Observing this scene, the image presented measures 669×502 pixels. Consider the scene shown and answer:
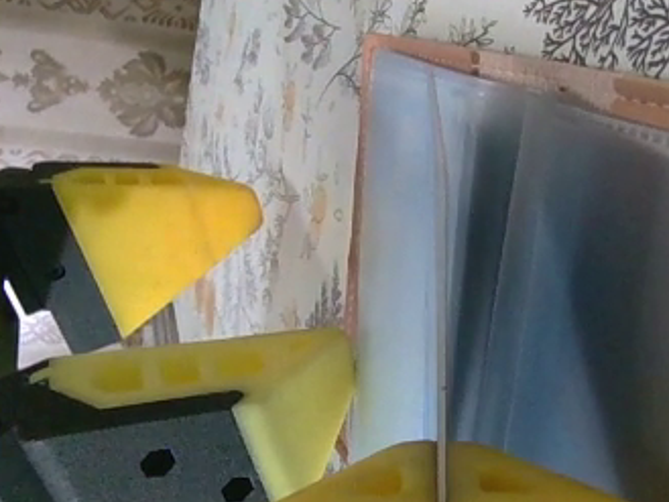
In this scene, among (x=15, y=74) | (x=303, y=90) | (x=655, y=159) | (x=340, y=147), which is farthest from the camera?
(x=15, y=74)

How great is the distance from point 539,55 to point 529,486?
0.076 metres

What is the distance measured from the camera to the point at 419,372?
151 mm

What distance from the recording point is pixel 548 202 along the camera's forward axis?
11.7 centimetres

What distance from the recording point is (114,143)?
25.20 inches

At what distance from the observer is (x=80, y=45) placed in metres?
0.598

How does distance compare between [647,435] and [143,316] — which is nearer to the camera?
[647,435]

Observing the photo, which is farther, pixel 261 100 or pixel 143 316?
pixel 261 100

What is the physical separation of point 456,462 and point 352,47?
15.7 centimetres

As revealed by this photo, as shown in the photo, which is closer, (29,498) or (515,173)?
(515,173)

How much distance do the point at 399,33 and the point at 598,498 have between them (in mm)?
136

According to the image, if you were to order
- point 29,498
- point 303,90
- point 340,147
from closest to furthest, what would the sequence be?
point 29,498, point 340,147, point 303,90

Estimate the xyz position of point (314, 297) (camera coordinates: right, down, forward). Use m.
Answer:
(-0.005, 0.014, 0.245)

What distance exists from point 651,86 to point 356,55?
13.0 centimetres

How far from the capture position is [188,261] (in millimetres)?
270

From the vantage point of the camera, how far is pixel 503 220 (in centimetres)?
12.8

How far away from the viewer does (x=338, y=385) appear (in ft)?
0.586

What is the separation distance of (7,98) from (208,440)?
522 mm

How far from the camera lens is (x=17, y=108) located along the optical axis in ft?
2.000

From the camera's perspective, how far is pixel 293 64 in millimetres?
282

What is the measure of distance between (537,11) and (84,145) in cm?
55.6

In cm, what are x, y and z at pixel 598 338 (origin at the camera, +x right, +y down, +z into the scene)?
(3.6, 1.2, 10.5)

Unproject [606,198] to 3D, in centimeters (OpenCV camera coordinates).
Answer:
(3.7, -0.7, 10.3)
